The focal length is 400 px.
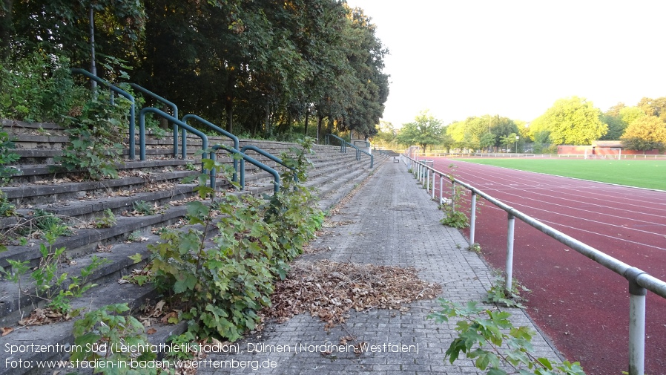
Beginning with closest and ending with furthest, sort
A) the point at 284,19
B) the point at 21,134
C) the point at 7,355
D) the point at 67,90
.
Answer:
the point at 7,355 → the point at 21,134 → the point at 67,90 → the point at 284,19

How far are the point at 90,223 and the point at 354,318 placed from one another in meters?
2.87

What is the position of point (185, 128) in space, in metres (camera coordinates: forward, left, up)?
(6.41, 2.37, 0.95)

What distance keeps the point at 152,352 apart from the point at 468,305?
2.00 metres

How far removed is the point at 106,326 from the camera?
83.8 inches

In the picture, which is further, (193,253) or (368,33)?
(368,33)

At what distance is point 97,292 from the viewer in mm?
3242

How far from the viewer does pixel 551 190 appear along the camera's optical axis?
17.7 metres

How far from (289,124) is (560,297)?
2162 cm

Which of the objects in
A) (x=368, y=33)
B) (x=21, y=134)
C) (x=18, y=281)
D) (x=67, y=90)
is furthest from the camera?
(x=368, y=33)

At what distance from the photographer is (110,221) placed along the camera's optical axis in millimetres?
4191

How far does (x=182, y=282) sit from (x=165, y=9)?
37.5 ft

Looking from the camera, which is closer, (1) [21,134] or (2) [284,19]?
(1) [21,134]

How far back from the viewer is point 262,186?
27.8 ft

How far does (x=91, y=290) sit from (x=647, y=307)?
552cm

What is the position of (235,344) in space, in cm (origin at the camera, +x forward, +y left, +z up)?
(334, 82, -132)

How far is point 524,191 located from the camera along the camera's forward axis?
56.4ft

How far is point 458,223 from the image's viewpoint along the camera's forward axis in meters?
8.26

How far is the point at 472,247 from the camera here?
6.38m

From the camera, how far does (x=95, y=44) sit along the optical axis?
8742mm

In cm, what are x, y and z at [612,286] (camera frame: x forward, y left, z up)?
(502, -351, -124)

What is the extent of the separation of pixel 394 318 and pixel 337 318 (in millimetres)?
546

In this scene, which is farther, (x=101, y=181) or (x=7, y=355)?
(x=101, y=181)
